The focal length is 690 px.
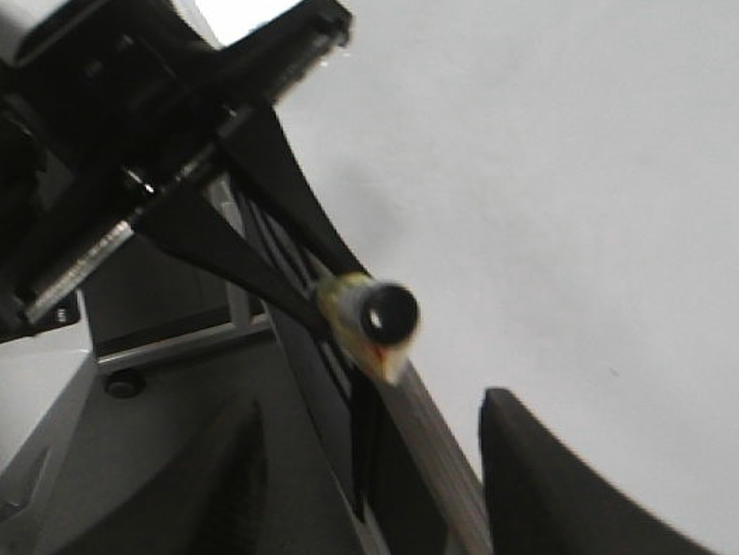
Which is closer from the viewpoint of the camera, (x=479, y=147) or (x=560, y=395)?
(x=560, y=395)

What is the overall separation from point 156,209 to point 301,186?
0.153 ft

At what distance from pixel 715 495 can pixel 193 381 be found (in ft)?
4.588

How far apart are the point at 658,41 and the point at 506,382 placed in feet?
0.527

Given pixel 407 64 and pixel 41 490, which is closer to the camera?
pixel 407 64

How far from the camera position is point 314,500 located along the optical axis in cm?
132.2

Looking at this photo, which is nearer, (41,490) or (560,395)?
(560,395)

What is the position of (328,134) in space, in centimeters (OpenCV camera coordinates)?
(-2.5, -8.7, 41.9)

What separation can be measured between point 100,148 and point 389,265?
0.553 ft

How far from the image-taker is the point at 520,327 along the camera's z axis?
0.293 meters

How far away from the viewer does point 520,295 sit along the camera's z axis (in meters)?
0.298

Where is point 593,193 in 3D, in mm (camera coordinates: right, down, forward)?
(95, -36, 292)

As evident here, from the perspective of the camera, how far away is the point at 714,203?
25.8 centimetres

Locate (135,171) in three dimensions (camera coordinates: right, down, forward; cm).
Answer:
(-7.3, -3.3, 21.7)

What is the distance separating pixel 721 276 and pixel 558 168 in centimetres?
8.7

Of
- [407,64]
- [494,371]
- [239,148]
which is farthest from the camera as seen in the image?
[407,64]

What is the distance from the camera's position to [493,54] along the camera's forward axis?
35.6 centimetres

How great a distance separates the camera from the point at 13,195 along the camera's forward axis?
1.286 ft

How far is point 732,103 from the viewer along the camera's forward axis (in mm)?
265

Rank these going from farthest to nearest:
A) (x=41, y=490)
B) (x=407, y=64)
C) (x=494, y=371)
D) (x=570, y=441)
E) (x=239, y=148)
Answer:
(x=41, y=490) → (x=407, y=64) → (x=494, y=371) → (x=570, y=441) → (x=239, y=148)

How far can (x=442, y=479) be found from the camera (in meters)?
0.279

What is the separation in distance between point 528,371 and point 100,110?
0.187 m

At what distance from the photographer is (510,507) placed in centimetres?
9.9
